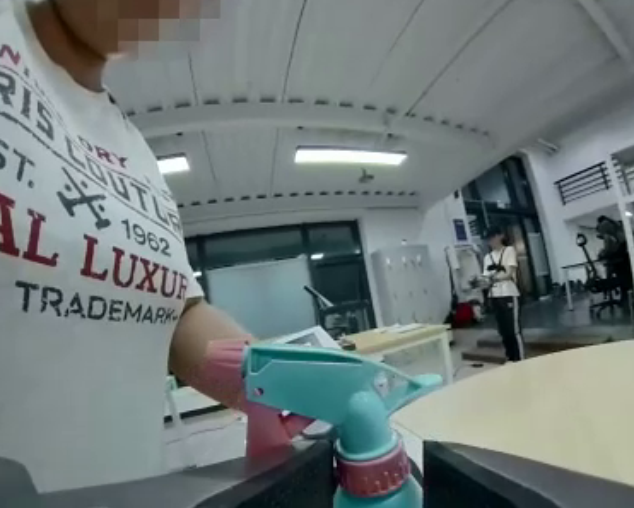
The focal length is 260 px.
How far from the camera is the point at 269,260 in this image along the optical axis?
4184mm

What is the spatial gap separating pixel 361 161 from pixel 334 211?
156.4 centimetres

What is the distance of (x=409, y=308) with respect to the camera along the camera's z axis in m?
3.559

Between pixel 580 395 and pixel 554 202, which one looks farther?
pixel 554 202

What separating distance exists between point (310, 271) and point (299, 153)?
7.123 ft

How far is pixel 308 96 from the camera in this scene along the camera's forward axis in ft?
7.408

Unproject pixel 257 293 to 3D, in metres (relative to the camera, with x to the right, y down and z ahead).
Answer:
(-0.931, 0.585, 4.008)

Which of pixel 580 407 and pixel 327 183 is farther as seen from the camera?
pixel 327 183

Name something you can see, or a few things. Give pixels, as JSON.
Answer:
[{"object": "pink collar", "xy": [375, 469]}]

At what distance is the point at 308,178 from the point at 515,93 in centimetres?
268.4

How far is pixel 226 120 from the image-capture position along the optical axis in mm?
2164

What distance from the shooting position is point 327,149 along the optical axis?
246.5cm

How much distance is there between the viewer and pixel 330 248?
442.5 centimetres

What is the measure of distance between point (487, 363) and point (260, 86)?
362.8cm

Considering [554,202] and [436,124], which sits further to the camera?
[554,202]

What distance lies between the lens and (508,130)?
2.560 meters

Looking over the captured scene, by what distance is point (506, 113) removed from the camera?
2393 mm

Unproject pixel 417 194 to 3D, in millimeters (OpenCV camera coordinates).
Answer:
(1765, -1134, 4461)
